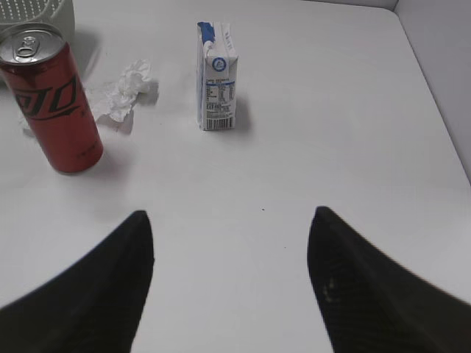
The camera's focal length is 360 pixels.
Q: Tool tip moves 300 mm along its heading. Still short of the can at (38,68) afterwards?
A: No.
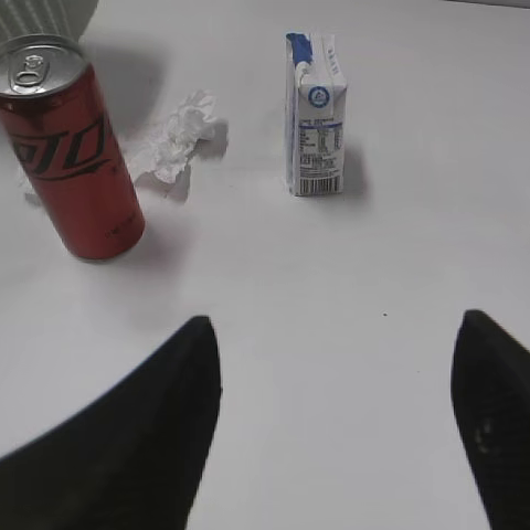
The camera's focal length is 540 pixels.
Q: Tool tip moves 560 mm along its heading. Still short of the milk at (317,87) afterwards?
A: No.
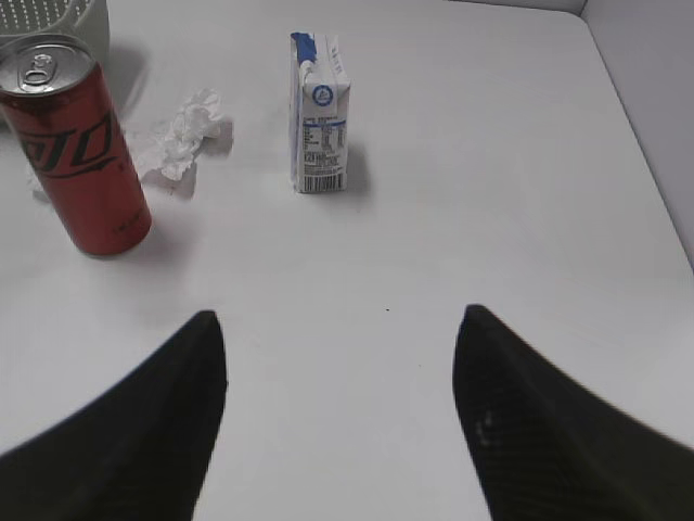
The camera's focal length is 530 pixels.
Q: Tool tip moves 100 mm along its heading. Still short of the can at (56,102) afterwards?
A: Yes.
